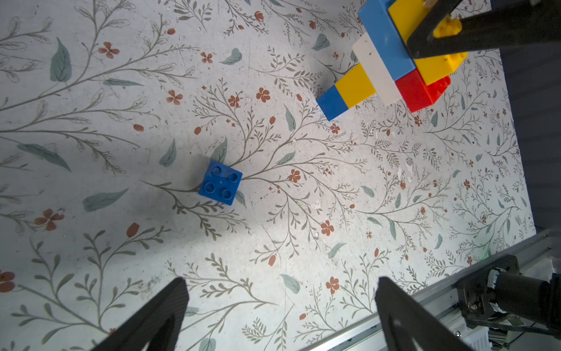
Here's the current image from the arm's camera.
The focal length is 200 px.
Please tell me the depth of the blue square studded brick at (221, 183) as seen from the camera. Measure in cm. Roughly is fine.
18 cm
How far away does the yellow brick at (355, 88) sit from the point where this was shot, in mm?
211 mm
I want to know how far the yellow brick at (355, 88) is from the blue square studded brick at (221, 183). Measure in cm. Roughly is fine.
17 cm
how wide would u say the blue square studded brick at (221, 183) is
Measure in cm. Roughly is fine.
3 cm
